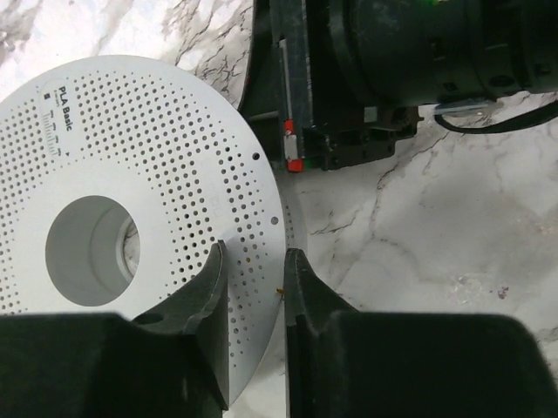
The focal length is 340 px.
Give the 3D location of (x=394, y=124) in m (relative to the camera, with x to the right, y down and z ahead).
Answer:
(0.048, -0.038, 0.146)

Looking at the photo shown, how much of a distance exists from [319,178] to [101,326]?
0.19 meters

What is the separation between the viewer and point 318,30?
11.3 centimetres

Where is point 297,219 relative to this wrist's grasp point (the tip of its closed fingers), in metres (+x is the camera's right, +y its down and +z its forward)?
(0.017, -0.015, 0.067)

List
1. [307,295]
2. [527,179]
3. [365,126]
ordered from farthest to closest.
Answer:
1. [527,179]
2. [365,126]
3. [307,295]

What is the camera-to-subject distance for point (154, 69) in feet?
0.54

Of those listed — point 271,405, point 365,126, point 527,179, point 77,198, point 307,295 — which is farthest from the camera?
point 271,405

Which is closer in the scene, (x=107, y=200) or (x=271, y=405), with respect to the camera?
(x=107, y=200)

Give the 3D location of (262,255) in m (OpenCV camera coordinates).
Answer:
(-0.008, 0.018, 0.148)

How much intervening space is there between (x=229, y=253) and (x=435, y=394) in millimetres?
127

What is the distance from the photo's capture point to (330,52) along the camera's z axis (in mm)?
116

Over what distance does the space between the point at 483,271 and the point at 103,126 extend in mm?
218

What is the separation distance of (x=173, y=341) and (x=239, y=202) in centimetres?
11.1

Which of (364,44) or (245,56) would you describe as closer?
(364,44)

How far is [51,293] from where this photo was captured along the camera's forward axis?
0.17 m

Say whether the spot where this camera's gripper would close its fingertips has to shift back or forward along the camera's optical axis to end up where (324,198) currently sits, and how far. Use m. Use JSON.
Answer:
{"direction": "forward", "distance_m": 0.064}

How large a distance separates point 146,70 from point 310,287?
136mm

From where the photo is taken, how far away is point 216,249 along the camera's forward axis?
0.14 metres

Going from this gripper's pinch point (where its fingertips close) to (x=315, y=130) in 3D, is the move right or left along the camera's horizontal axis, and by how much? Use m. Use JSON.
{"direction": "right", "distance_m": 0.018}

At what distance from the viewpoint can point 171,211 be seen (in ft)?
0.52

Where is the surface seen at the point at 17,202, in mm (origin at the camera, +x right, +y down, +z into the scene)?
(-136, -6, 175)

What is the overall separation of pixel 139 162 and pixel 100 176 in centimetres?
2.2

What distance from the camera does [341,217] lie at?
21.1 cm

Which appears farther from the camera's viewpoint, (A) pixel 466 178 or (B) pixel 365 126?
(A) pixel 466 178

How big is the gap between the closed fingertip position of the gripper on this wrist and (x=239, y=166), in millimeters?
42

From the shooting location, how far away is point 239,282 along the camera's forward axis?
3.95 inches

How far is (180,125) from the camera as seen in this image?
16.1 centimetres
